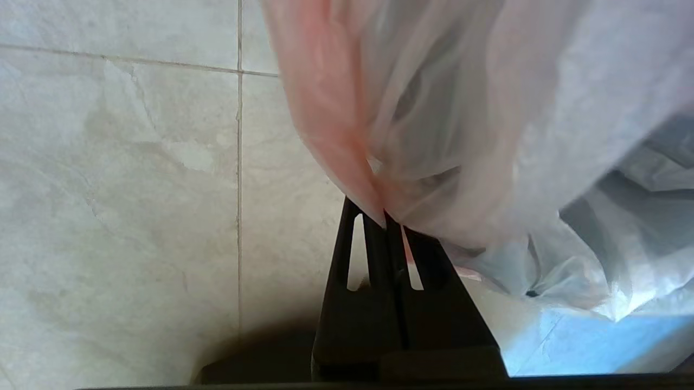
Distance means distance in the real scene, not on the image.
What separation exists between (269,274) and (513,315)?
1.582 ft

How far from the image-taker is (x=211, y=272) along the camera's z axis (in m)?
0.446

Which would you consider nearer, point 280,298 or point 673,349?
point 280,298

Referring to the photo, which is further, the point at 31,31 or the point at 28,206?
the point at 28,206

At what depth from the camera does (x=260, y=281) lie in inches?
18.63

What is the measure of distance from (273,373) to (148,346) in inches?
8.36

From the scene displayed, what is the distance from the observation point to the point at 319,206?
1.379 ft

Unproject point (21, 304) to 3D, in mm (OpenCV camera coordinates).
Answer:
(-382, 123, 414)

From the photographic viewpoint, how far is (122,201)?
0.367m

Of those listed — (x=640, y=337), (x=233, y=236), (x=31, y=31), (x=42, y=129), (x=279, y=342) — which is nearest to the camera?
(x=31, y=31)

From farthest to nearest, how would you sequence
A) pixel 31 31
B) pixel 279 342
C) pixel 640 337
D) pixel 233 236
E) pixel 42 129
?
pixel 640 337 > pixel 279 342 > pixel 233 236 > pixel 42 129 > pixel 31 31

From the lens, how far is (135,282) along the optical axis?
1.415 feet

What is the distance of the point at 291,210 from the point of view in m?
0.415

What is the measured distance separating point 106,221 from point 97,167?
6.7cm

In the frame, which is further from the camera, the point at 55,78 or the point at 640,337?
the point at 640,337

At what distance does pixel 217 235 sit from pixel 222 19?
235mm

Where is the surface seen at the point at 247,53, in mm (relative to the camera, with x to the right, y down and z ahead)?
(-87, -129, 309)

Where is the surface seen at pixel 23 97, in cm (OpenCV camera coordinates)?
(-27.2, -8.7, 29.6)

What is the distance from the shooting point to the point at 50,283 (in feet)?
1.329

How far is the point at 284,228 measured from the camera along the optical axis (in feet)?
1.405

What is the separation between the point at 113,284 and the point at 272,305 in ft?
0.658

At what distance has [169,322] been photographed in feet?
1.586

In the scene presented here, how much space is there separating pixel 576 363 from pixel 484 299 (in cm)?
43.3
